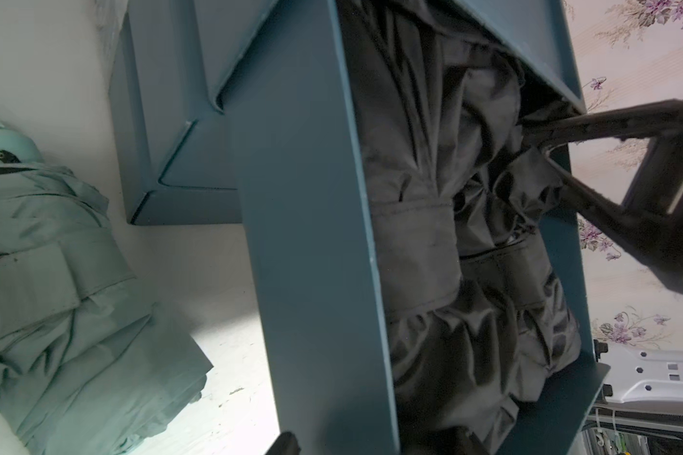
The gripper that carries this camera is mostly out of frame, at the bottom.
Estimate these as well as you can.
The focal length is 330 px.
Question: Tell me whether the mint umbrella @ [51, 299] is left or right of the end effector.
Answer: left

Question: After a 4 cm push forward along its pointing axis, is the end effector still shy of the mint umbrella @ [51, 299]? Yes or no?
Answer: yes

